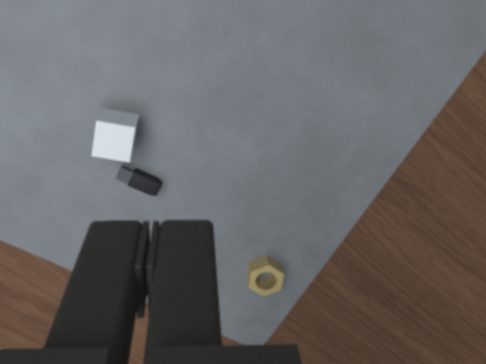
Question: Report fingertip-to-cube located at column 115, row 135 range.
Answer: 30.3 centimetres

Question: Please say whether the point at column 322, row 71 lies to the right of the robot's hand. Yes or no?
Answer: Yes

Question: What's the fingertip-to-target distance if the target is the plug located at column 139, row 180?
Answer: 33.9 centimetres

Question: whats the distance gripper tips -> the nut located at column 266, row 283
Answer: 41.0 centimetres

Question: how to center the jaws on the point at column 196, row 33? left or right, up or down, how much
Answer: Right: 1.2 centimetres, up: 0.0 centimetres

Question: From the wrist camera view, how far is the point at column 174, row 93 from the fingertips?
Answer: 32.3 centimetres

